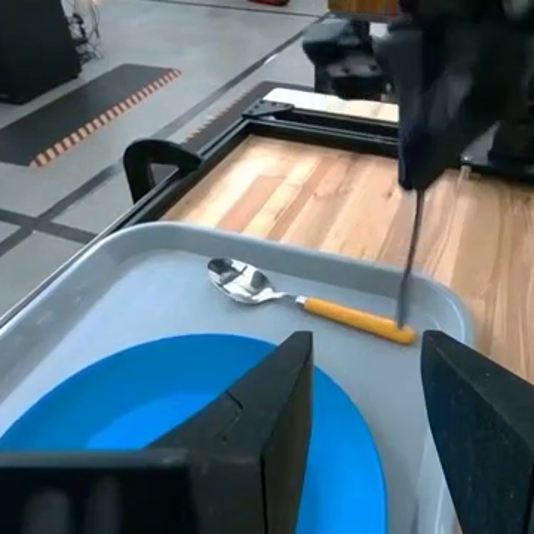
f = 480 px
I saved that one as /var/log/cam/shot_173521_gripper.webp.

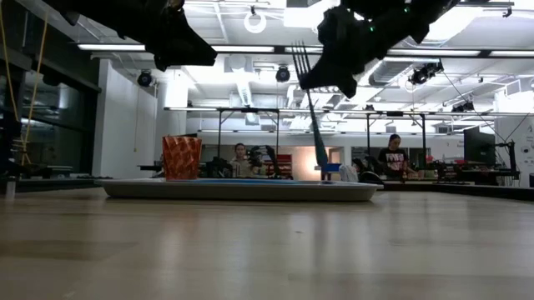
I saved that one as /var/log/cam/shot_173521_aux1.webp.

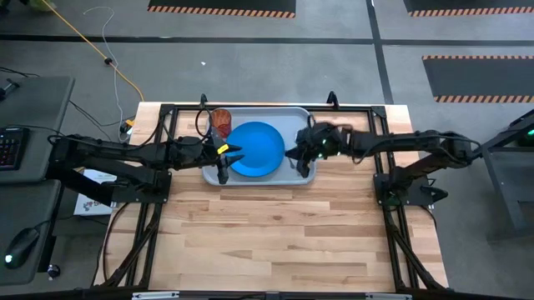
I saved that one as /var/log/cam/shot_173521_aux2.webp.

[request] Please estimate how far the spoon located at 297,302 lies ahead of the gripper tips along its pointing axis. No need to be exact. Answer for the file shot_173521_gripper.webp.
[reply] Around 301 millimeters
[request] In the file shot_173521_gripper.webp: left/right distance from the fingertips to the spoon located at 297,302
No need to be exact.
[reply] 40 millimeters left
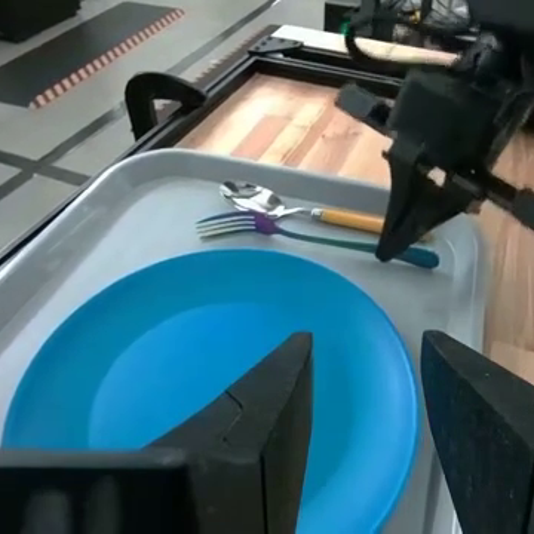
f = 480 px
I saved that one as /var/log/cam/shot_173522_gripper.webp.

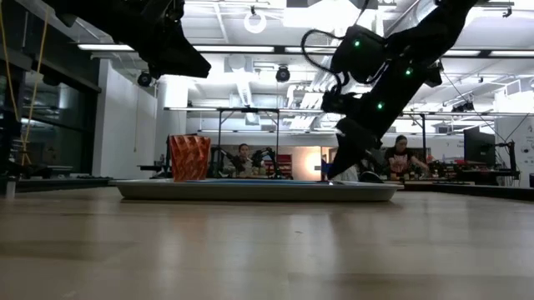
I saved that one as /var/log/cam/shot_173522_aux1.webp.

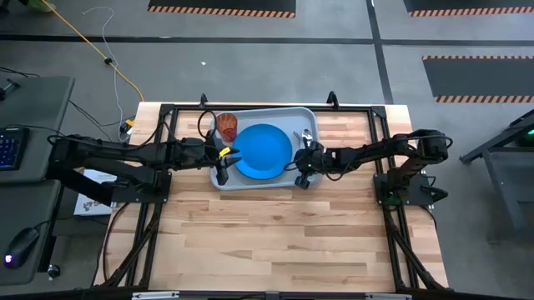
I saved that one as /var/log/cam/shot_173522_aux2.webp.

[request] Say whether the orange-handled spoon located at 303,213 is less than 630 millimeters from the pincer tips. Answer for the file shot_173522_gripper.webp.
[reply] Yes
